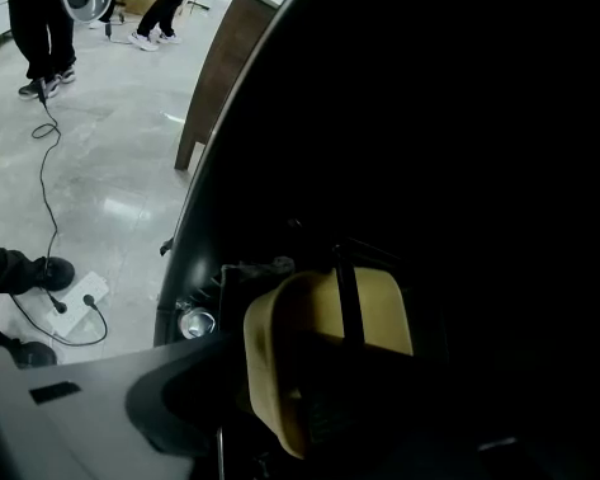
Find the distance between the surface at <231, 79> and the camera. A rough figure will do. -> About 481 mm
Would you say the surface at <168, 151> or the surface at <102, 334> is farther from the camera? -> The surface at <168, 151>
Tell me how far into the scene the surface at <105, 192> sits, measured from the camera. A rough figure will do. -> About 535 mm
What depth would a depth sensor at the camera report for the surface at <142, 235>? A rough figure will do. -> About 601 mm
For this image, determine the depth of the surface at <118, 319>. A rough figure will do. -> About 451 mm
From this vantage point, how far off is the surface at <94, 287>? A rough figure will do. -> About 424 mm
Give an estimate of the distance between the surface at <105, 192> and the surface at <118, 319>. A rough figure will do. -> About 518 mm
